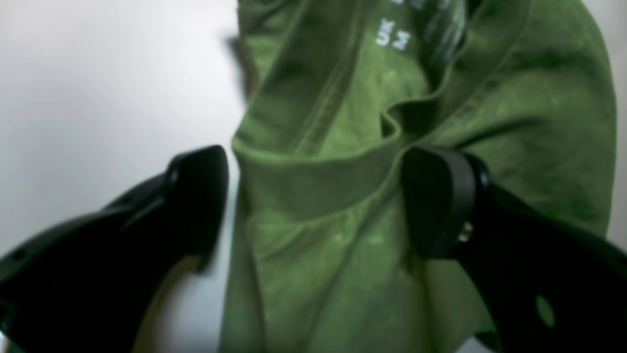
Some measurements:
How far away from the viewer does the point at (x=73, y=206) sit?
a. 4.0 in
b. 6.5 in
a
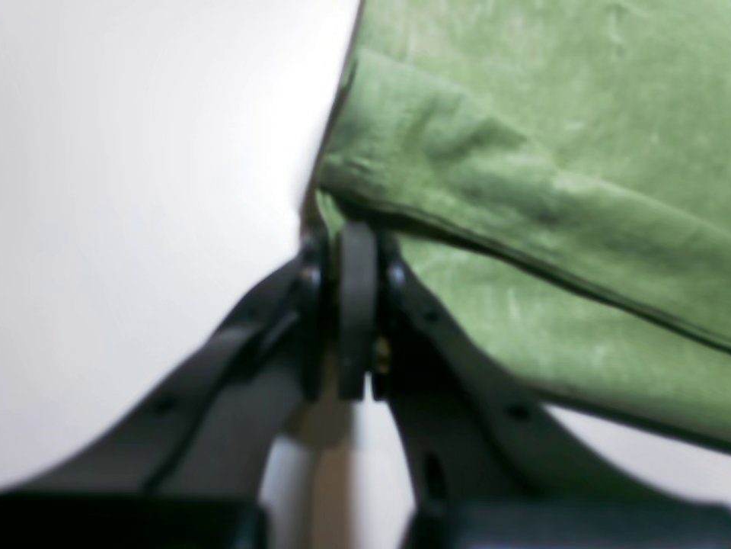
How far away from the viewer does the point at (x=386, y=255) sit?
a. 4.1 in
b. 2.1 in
a
